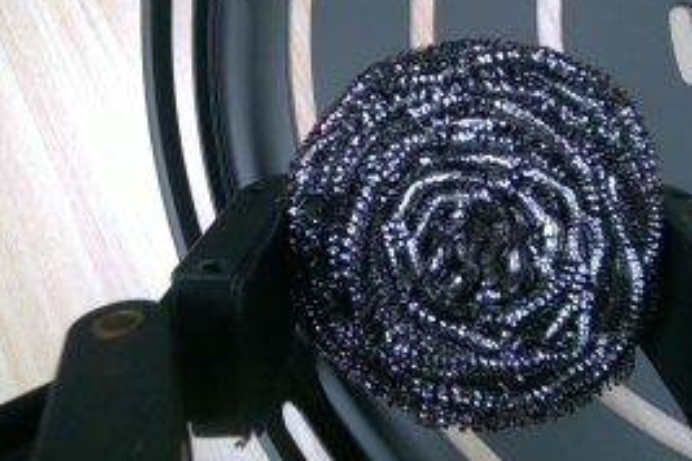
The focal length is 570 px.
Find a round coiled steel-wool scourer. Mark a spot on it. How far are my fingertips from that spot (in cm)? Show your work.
Where the fingertips would meet: at (447, 203), depth ≈ 11.2 cm
Round coiled steel-wool scourer: at (475, 213), depth ≈ 6.6 cm
Ahead = object depth − fingertip depth = 6.6 − 11.2 = -4.6 cm
Right of the fingertips ≈ 0.0 cm
Down from the fingertips ≈ -0.1 cm
Straight-line distance = √(ahead² + right² + down²) = √((-4.6)² + 0.0² + (-0.1)²) = 4.6 cm
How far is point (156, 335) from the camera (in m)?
0.063
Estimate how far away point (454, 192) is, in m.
0.066
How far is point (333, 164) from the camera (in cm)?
7.1
